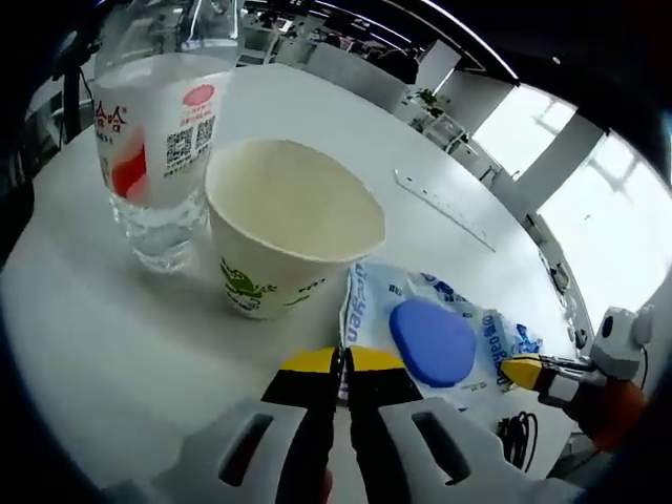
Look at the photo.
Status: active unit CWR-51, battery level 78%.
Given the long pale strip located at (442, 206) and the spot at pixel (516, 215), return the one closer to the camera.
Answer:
The long pale strip located at (442, 206)
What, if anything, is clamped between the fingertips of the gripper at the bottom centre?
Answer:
Nothing visible
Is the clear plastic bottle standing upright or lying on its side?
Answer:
Standing upright
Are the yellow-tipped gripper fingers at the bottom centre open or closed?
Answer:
Closed, tips together
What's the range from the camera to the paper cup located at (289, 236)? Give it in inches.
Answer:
Approx. 4.8 inches
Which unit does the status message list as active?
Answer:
The active unit is CWR-51.
